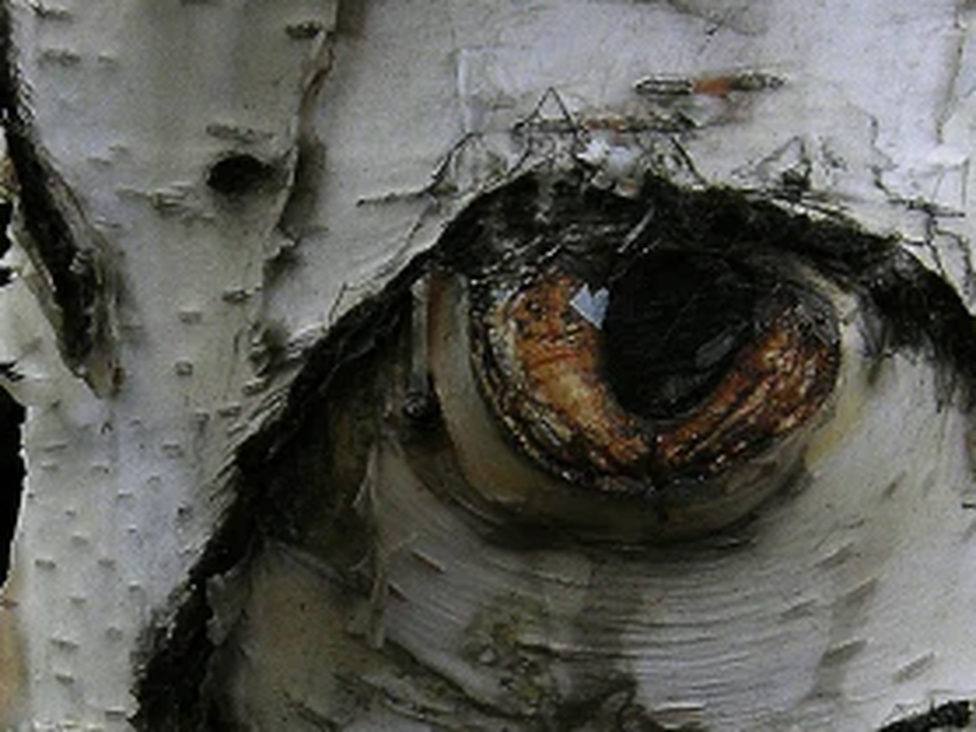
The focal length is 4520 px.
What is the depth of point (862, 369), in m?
1.006
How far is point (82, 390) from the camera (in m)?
1.111
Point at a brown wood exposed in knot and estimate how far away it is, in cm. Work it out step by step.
Position in the image: (645, 439)
Opposite edges: (477, 376), (830, 397)
Size in pixels = √((830 − 477)² + (397 − 376)²) = 354 px
Physical size ≈ 7.7 cm
Depth = focal length × physical size ÷ size in pixels = 4520 × 7.7 ÷ 354 = 98.3 cm
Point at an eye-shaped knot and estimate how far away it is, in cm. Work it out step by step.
Position in the image: (634, 383)
Opposite edges: (435, 390), (837, 373)
Size in pixels = √((837 − 435)² + (390 − 373)²) = 402 px
Physical size ≈ 8.8 cm
Depth = focal length × physical size ÷ size in pixels = 4520 × 8.8 ÷ 402 = 98.9 cm
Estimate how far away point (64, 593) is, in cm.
113.6
